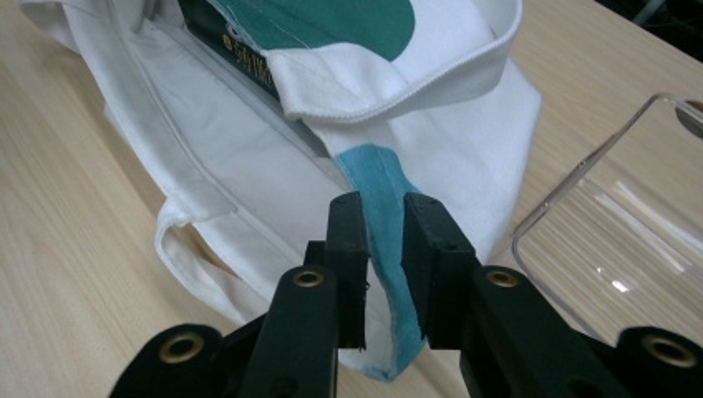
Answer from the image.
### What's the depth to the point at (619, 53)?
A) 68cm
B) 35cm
B) 35cm

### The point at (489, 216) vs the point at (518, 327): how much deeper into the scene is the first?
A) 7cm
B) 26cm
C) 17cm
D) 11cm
D) 11cm

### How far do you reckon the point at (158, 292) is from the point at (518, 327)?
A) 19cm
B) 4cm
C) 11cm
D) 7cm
A) 19cm

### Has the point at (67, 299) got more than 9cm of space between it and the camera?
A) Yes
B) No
A) Yes

